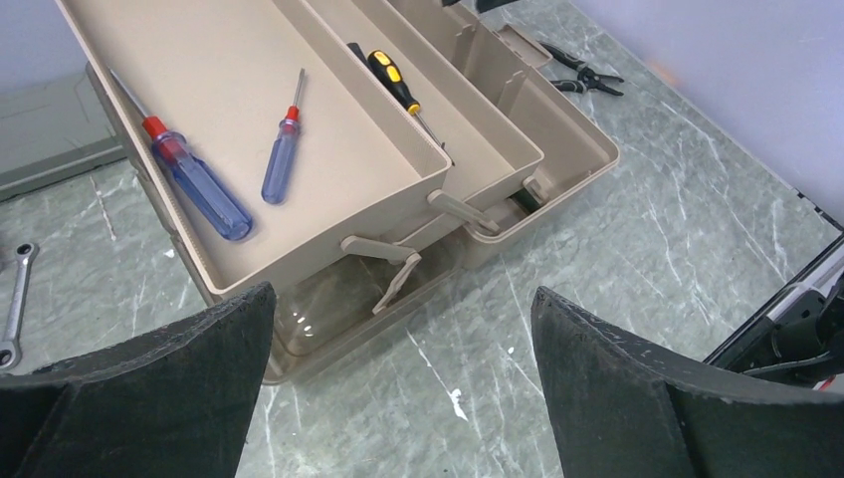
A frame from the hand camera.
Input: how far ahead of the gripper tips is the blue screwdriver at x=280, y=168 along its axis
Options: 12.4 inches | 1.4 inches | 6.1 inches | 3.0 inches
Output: 6.1 inches
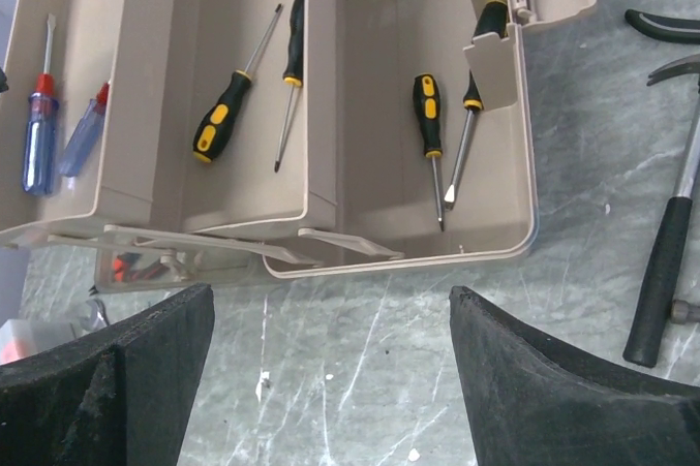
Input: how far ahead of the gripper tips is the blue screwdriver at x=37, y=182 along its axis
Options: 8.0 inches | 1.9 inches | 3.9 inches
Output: 8.0 inches
